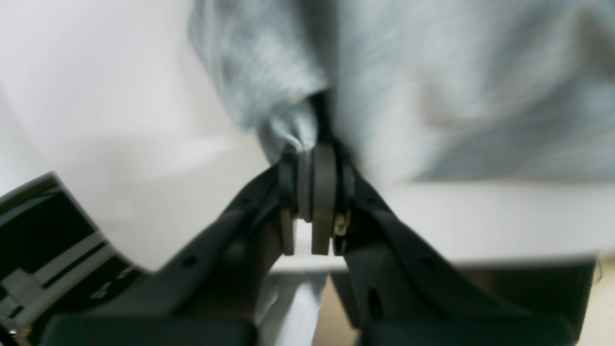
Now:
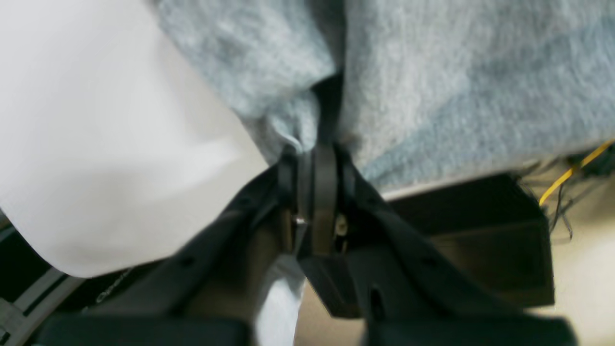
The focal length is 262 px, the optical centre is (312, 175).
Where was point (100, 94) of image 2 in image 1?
[221, 116]
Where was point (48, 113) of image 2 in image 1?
[155, 125]
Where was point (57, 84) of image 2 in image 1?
[175, 100]
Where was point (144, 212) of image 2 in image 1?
hidden
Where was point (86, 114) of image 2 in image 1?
[198, 131]
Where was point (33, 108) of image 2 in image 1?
[140, 118]
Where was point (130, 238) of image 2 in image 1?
hidden
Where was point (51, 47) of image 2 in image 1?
[180, 65]
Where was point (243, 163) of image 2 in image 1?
hidden
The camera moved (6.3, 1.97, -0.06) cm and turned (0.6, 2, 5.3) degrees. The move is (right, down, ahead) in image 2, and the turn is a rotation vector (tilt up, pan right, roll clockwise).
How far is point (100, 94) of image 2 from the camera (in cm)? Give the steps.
Match in image 1: (221, 116)
Lens distortion: small
Without the rotation = (221, 116) rotated by (-0.6, -2, -5.3) degrees = (206, 127)
Parallax in x = 206 - 100 = 106 px
Pixels from centre = 206 - 312 = -106 px
Depth = (focal length * move right - pixels from centre * move ahead) / parallax = (262 * 6.3 - (-106) * (-0.06)) / 106 = (1650.6 - 6.36) / 106 = 1644.24 / 106 = 15.5 cm
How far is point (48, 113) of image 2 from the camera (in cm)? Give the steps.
Match in image 1: (155, 125)
Lens distortion: small
Without the rotation = (155, 125) rotated by (-0.6, -2, -5.3) degrees = (139, 142)
Parallax in x = 139 - 48 = 91 px
Pixels from centre = 139 - 312 = -173 px
Depth = (focal length * move right - pixels from centre * move ahead) / parallax = (262 * 6.3 - (-173) * (-0.06)) / 91 = (1650.6 - 10.38) / 91 = 1640.22 / 91 = 18.0 cm
